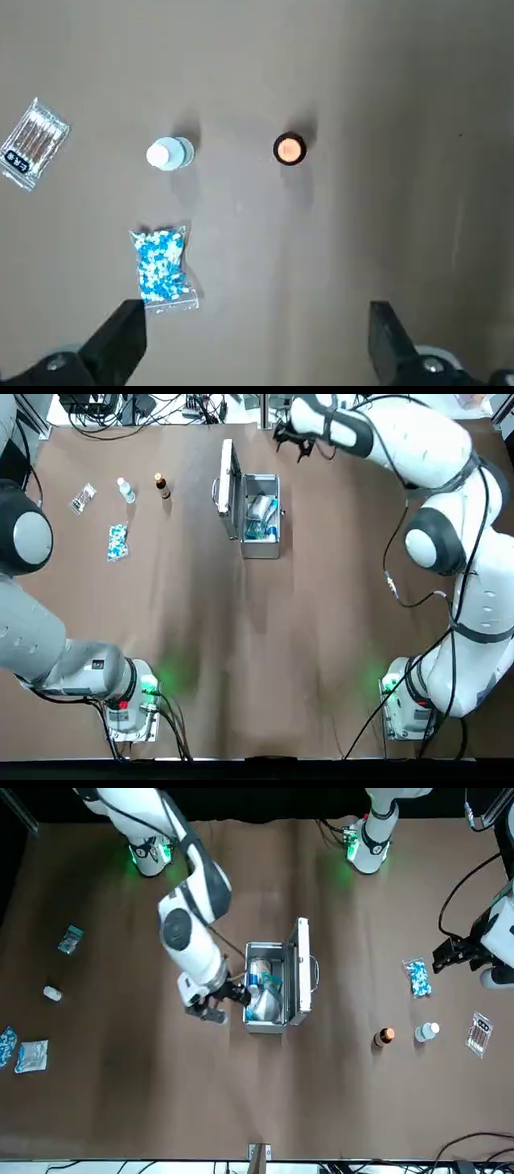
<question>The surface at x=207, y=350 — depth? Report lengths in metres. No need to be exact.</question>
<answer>approximately 0.63 m</answer>
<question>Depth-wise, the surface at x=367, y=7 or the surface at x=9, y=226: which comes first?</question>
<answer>the surface at x=367, y=7</answer>
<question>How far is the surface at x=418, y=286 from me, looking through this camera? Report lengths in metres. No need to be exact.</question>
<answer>approximately 0.58 m</answer>
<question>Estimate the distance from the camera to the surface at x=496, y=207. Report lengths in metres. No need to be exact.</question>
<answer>approximately 0.55 m</answer>
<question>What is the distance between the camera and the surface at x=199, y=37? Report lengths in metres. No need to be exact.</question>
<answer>approximately 0.57 m</answer>
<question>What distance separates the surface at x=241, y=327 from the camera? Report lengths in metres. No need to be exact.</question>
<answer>approximately 0.62 m</answer>
